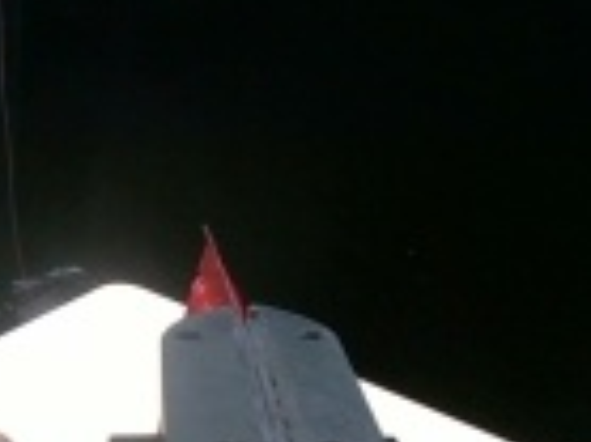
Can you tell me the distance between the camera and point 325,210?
4.454 ft

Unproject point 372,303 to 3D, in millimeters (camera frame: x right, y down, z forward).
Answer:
(105, 122, 1351)

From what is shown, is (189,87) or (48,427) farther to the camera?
(189,87)

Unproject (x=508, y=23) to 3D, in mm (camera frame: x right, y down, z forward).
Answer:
(241, -227, 1164)

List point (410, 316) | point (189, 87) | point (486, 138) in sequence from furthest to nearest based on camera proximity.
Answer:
point (189, 87), point (410, 316), point (486, 138)

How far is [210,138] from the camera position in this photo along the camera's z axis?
143.7 cm

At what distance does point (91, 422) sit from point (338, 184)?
80.6 cm

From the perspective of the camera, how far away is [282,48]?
133.2 cm

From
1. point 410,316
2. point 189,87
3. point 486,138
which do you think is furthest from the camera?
point 189,87

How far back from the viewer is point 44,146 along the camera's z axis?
5.377 feet

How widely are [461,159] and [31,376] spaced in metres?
0.748

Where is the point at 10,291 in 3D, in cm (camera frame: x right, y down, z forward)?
(-54.5, 13.3, 170.8)

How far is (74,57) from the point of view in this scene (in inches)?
61.01

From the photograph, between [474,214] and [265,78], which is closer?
[474,214]

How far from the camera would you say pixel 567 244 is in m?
1.182

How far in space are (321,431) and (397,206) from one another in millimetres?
1215

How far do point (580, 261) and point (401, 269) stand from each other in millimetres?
238

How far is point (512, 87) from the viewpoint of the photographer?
3.853 feet

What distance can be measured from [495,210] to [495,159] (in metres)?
0.065

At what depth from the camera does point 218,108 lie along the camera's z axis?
1414mm

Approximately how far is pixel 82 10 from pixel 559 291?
855mm

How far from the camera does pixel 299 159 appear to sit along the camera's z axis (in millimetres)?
1356
